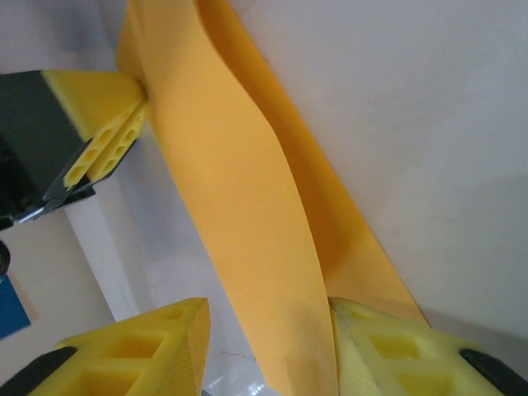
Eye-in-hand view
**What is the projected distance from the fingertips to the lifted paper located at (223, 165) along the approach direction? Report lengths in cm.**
5.9 centimeters

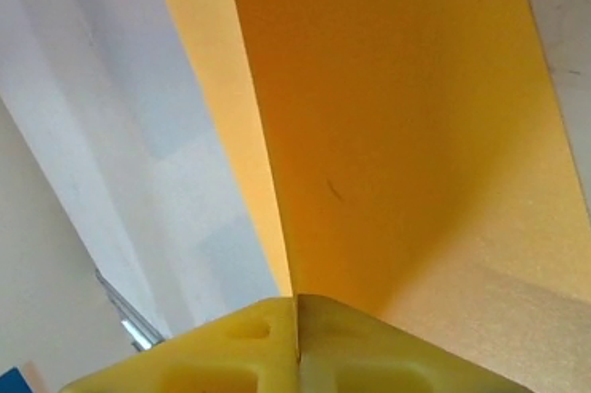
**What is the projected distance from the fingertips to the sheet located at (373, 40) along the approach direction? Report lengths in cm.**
1.7 centimeters

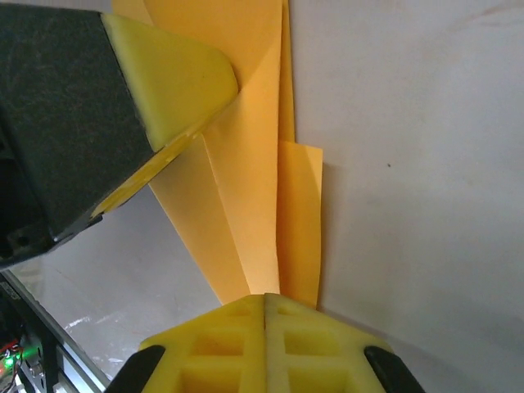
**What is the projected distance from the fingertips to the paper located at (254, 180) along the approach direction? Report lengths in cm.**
3.2 centimeters

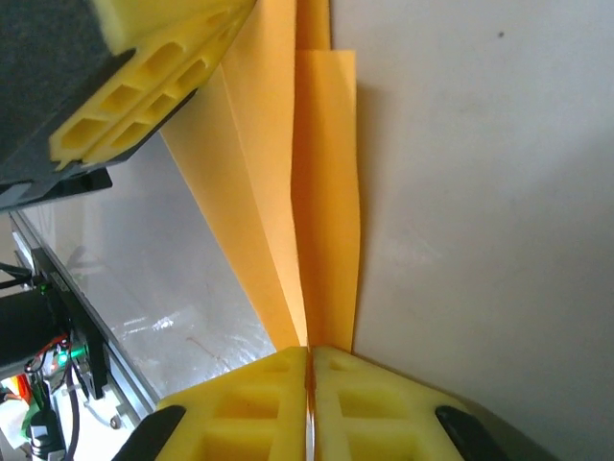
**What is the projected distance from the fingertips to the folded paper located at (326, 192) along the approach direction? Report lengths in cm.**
0.6 centimeters

